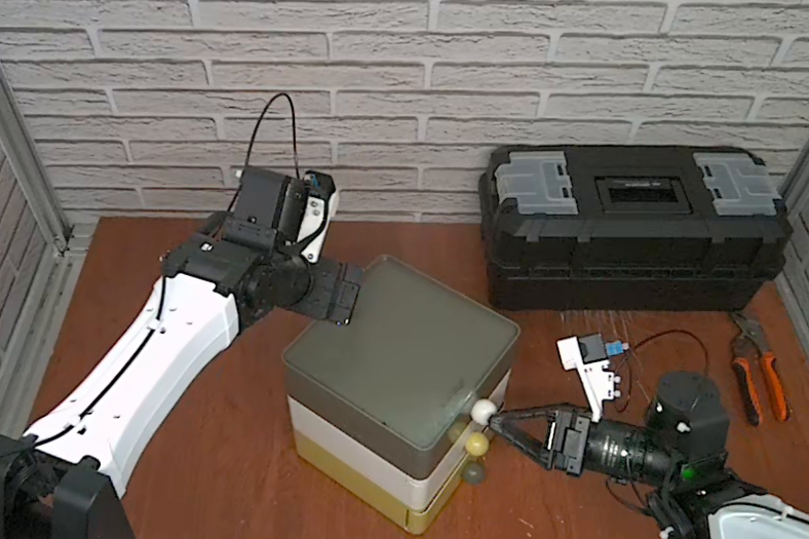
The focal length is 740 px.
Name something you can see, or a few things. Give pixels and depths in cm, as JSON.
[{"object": "black plastic toolbox", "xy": [686, 192], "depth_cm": 104.3}]
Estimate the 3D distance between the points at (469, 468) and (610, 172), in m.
0.474
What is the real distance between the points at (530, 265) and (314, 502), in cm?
43.3
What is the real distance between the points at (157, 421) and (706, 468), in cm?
49.9
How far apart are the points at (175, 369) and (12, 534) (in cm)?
15.0
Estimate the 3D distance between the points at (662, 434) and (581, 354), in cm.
11.7
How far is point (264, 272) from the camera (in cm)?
61.5
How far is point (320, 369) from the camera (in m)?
0.805
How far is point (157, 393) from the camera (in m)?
0.519
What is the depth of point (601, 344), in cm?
76.8
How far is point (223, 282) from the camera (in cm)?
58.9
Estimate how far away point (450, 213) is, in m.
1.239
